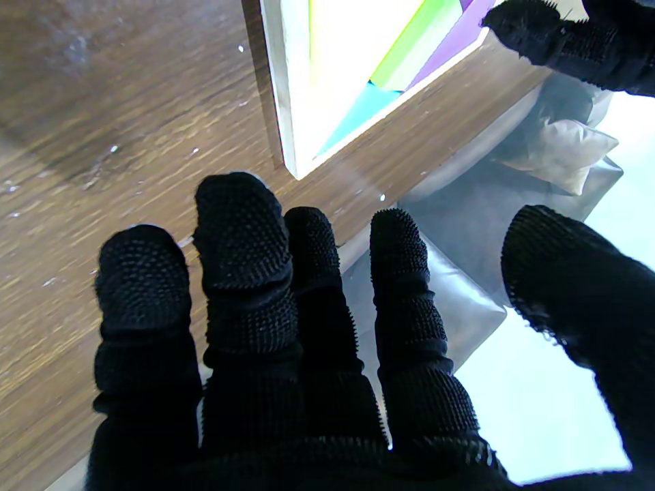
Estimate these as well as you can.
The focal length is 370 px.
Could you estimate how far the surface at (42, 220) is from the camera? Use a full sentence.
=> The depth of the surface at (42, 220) is 0.116 metres.
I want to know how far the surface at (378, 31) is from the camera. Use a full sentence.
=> The range from the camera to the surface at (378, 31) is 0.156 metres.
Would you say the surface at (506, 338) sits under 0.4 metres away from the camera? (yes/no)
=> no
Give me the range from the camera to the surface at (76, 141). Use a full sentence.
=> Measured from the camera, the surface at (76, 141) is 0.104 metres away.
